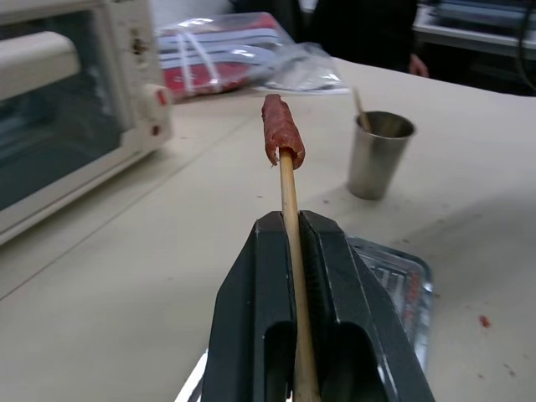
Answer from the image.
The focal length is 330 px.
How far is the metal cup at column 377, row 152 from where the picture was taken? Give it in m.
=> 0.335 m
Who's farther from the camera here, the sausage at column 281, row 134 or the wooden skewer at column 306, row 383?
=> The sausage
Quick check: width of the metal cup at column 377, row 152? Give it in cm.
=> 4.9 cm
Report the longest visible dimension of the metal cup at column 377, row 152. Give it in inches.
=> 3.8 in
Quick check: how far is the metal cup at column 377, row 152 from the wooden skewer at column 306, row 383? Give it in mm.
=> 303 mm
